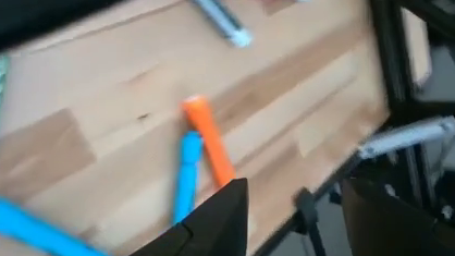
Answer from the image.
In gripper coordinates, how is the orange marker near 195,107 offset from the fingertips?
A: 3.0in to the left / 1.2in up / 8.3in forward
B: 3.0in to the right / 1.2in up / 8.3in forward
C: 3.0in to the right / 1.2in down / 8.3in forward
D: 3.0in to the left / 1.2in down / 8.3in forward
D
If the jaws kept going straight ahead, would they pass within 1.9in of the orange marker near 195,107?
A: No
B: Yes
A
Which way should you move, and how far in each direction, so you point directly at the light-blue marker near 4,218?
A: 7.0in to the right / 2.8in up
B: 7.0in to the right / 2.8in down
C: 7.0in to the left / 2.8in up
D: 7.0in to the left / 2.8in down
D
